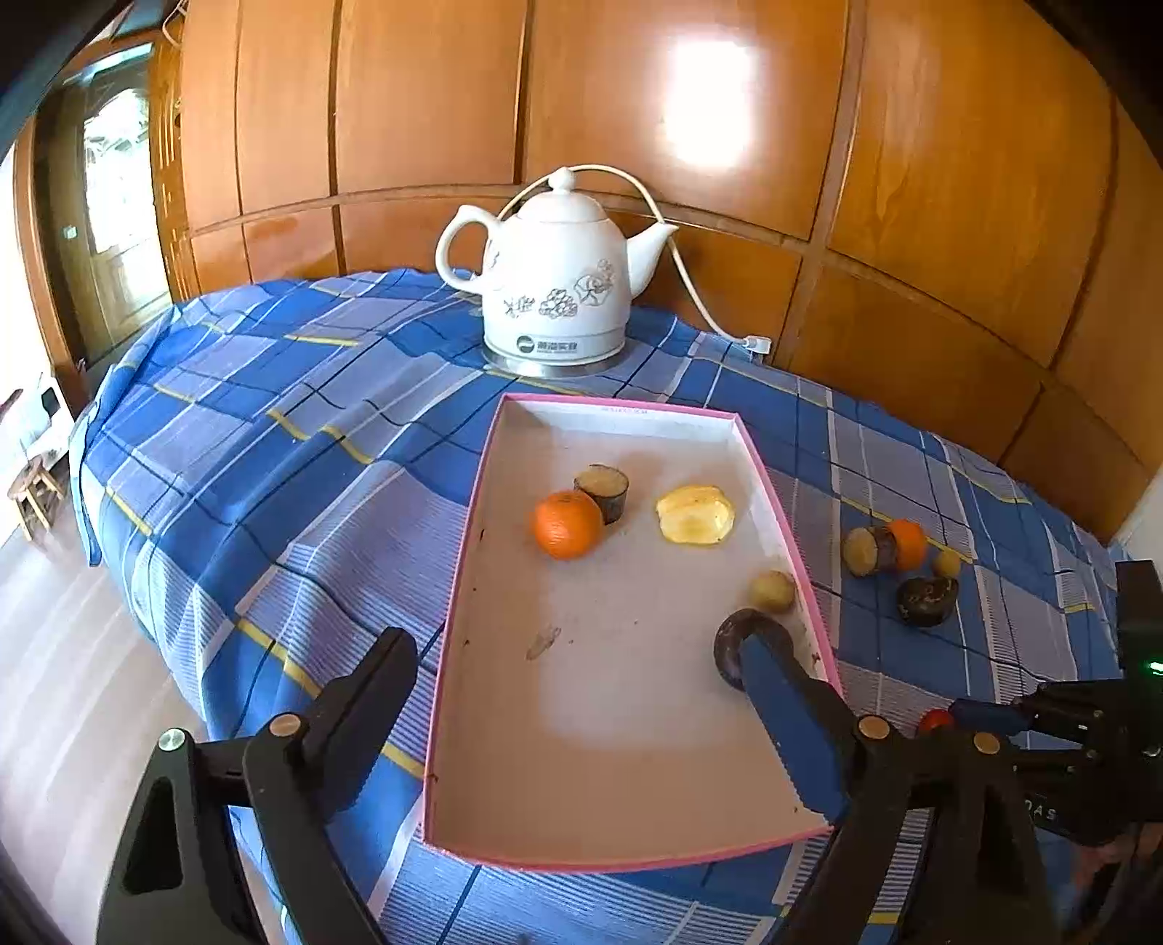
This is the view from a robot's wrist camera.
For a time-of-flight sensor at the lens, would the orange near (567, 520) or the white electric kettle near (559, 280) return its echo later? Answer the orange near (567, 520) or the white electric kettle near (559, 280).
the white electric kettle
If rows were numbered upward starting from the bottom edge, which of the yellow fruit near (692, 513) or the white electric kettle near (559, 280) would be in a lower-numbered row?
the yellow fruit
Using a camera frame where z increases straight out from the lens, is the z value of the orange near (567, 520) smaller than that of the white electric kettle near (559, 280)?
yes
